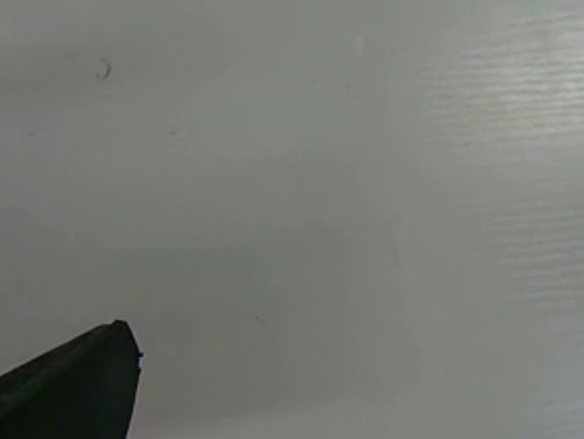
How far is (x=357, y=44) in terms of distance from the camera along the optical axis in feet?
0.957

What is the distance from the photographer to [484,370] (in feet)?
1.006

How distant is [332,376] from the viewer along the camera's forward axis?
12.21 inches

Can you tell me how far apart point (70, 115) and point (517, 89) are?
0.533 feet

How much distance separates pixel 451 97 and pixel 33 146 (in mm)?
152

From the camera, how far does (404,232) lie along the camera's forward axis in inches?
11.83

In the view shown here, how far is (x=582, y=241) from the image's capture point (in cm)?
29.7

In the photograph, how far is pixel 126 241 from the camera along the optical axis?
1.007 feet

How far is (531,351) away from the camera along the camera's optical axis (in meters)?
0.304

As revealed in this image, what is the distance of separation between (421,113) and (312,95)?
0.132 feet

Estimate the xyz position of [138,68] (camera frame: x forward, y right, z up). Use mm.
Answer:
(298, -54, 54)

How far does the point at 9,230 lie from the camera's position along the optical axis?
30.9cm

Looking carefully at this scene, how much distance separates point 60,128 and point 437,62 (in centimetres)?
13.8

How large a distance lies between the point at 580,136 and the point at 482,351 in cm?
9.1

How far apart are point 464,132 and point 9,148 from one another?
0.165 meters

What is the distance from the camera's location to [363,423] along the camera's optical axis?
312 mm

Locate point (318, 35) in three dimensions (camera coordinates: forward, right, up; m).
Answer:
(0.292, 0.010, 0.066)

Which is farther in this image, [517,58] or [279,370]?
[279,370]

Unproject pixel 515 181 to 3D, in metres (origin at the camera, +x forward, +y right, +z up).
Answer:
(0.295, 0.084, 0.014)

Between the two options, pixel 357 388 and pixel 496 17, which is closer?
pixel 496 17
